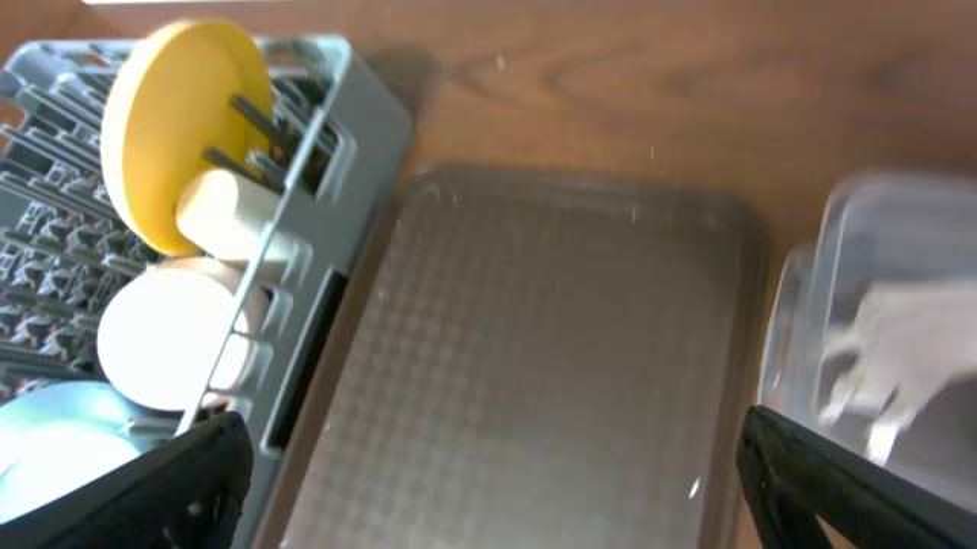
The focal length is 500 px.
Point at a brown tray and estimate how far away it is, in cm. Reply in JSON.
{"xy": [544, 340], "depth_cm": 35.5}
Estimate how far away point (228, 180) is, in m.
0.364
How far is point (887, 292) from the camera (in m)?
0.274
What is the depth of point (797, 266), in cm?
31.1
